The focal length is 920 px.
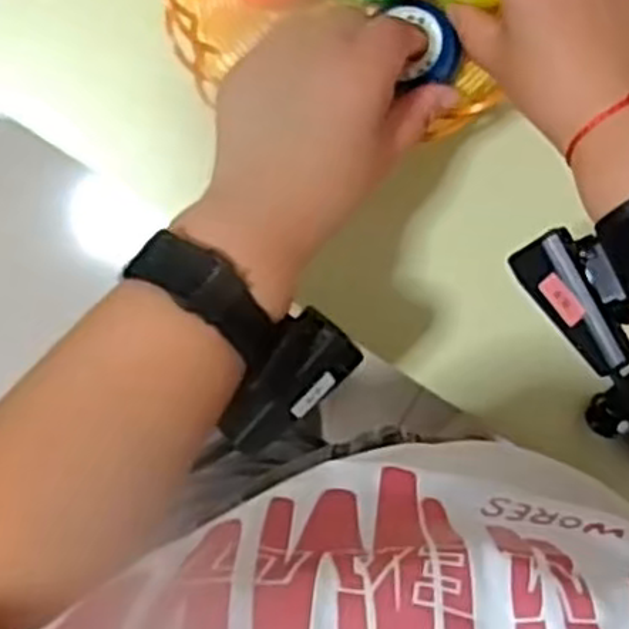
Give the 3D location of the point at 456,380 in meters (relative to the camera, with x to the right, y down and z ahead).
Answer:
(0.087, 0.040, 0.552)

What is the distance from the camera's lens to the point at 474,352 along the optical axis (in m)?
0.550

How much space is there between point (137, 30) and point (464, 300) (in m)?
0.245

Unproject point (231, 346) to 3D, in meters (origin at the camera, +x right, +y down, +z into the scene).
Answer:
(-0.033, 0.013, 0.403)

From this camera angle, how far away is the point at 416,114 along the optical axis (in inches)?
17.68

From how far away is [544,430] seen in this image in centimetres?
54.5

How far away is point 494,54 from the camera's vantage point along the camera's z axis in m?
0.422

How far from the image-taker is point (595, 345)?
15.77 inches

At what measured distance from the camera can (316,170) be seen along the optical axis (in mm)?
411

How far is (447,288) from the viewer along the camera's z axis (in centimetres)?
54.6

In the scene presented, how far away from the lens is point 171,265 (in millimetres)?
397

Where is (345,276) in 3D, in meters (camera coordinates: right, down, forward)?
(0.020, -0.022, 0.536)

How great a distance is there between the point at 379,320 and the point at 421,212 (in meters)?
0.068

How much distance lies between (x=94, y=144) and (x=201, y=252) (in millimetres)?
203

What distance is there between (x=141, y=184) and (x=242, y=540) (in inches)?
14.30

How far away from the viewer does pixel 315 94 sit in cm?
40.9
